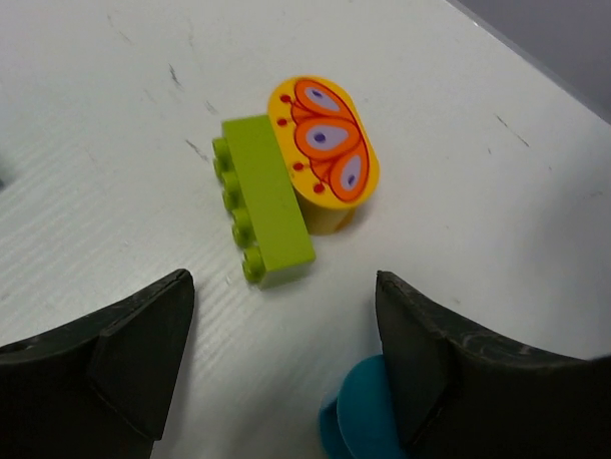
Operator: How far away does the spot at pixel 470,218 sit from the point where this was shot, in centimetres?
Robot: 19.9
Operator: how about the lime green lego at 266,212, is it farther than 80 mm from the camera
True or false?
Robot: true
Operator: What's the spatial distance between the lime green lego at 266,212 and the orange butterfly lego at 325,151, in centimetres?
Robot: 3.6
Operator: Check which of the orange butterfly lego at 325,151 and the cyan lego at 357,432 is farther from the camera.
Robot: orange butterfly lego
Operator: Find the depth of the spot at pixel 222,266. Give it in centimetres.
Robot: 16.6
